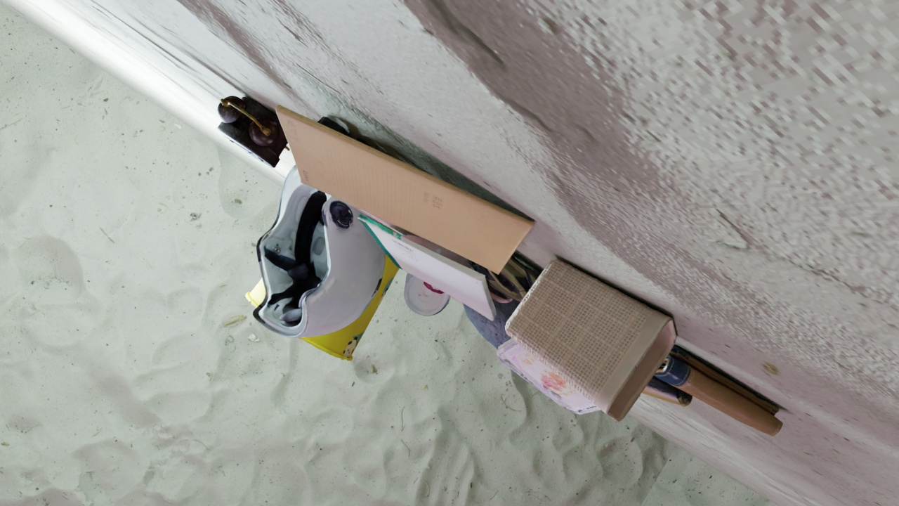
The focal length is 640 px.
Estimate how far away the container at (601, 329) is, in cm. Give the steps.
Opposite edges: (529, 289), (653, 376)
True size ≈ 12.9 cm
Apparent size = √((653 - 529)² + (376 - 289)²) = 151 px
Depth = focal length × true size / apparent size = 640 × 12.9 / 151 = 54.7 cm
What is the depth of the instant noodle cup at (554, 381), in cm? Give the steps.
Opposite edges: (501, 345), (589, 413)
True size ≈ 13.3 cm
Apparent size = √((589 - 501)² + (413 - 345)²) = 111 px
Depth = focal length × true size / apparent size = 640 × 13.3 / 111 = 76.7 cm
